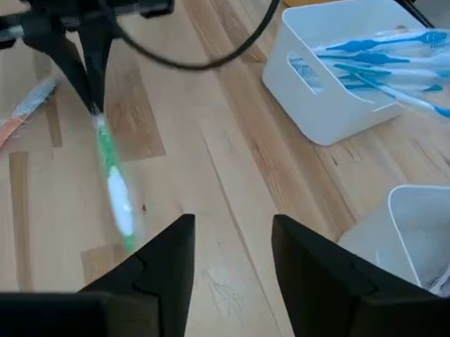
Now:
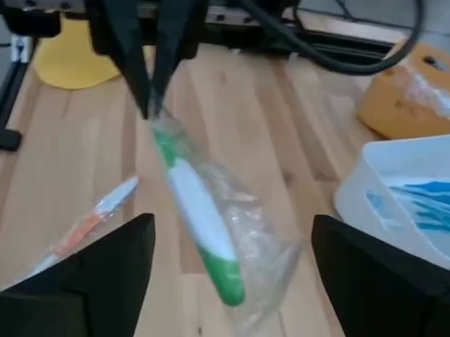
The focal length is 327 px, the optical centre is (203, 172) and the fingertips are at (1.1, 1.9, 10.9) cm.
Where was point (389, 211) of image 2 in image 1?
[315, 78]
